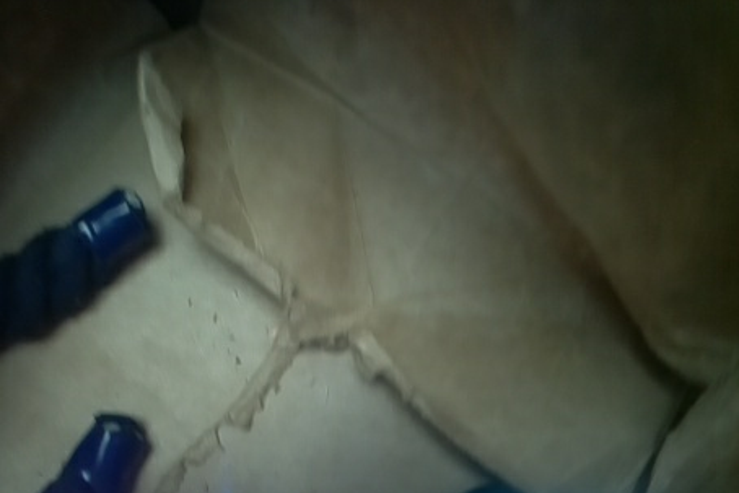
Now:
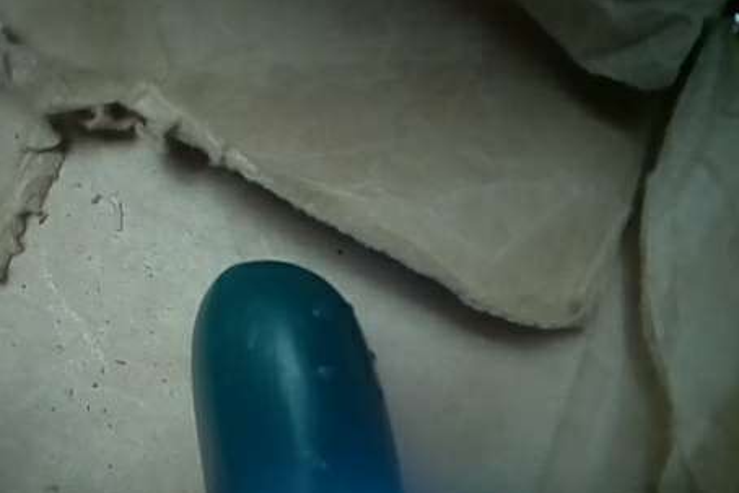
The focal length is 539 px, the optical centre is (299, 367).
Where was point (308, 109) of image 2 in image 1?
[460, 354]
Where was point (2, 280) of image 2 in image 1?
[247, 427]
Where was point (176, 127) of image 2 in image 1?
[384, 371]
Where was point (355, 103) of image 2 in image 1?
[491, 353]
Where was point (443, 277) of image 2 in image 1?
[526, 489]
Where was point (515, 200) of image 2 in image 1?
[581, 441]
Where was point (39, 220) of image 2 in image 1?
[275, 391]
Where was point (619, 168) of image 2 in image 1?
[657, 420]
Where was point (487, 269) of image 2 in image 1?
[554, 486]
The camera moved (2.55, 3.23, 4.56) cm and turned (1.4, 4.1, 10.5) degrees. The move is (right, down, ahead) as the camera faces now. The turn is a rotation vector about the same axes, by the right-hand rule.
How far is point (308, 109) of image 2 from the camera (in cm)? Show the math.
Same point in image 1: (460, 354)
Lens distortion: small
Corrected for the turn = (460, 354) rotated by (-1.4, -4.1, -10.5) degrees = (415, 342)
Shift in y = 342 − 109 = 233 px
Pixels from centre = 342 − 367 = -25 px
Depth = (focal length × move down − pixels from centre × move ahead) ÷ shift = (539 × 3.23 − (-25) × 4.56) ÷ 233 = (1740.97 − (-114)) ÷ 233 = 1854.97 ÷ 233 = 8.0 cm
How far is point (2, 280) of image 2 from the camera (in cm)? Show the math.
Same point in image 1: (247, 427)
Lens distortion: too large to triangulate
Depth by eye ≈ 7.7 cm
